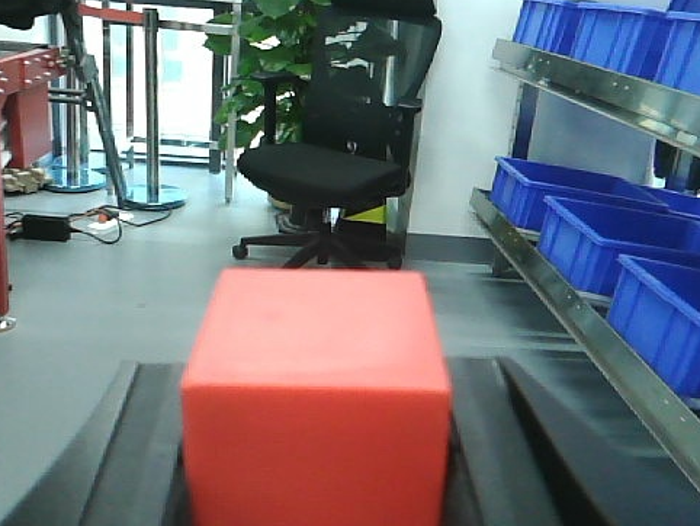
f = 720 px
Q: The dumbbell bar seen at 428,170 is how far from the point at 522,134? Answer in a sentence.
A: I can't tell, because I don't see any dumbbell bar.
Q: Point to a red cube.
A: 315,426
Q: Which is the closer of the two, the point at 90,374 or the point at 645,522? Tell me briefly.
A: Going with the point at 645,522.
